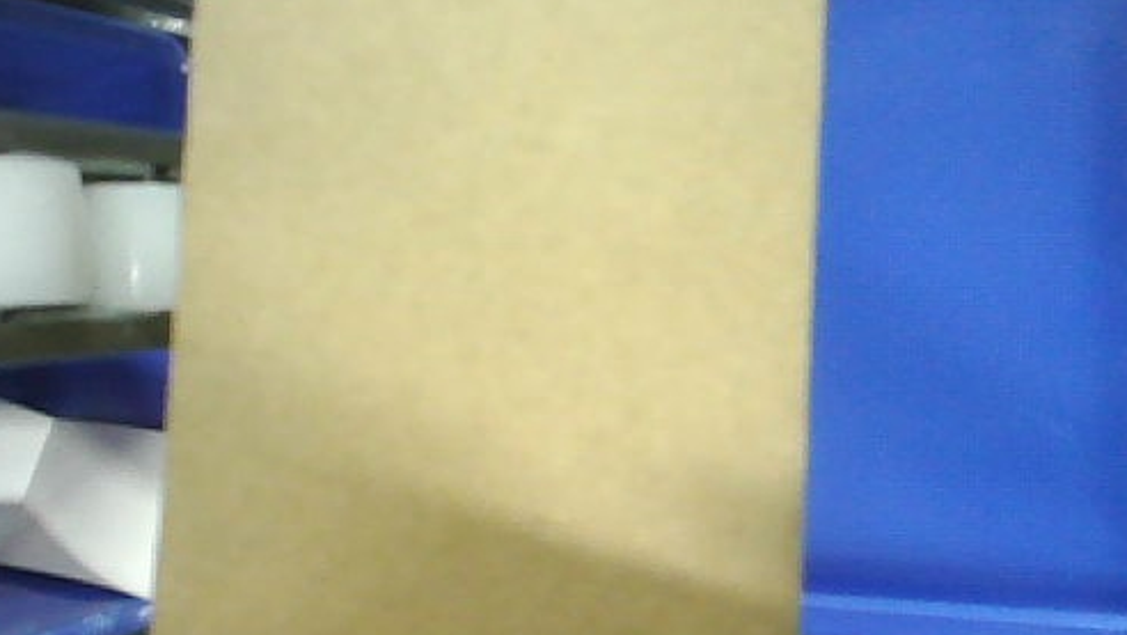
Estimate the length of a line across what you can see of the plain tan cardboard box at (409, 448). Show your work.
Actual size ≈ 4.7 cm
Edges: (173, 439), (802, 465)
Size in the image = √((802 - 173)² + (465 - 439)²) = 630 px
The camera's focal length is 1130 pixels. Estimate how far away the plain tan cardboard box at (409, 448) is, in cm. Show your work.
Distance from the camera = focal length · actual size / size in the image = 1130 · 4.7 / 630 = 8.4 cm
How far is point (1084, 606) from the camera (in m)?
0.226
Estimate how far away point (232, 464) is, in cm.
8.6
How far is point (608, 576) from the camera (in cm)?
8.3
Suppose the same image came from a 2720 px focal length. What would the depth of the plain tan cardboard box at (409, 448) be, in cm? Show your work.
Distance from the camera = focal length · actual size / size in the image = 2720 · 4.7 / 630 = 20.3 cm
